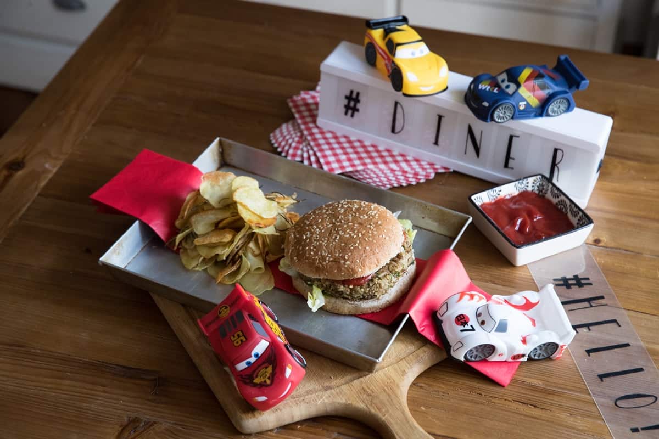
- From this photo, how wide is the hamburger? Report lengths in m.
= 0.108
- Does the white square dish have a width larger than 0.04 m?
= Yes
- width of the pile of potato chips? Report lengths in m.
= 0.104
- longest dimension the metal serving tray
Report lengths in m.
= 0.300
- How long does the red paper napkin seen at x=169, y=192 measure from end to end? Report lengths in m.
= 0.398
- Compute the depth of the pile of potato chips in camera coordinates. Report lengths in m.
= 0.908
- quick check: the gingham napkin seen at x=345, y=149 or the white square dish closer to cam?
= white square dish
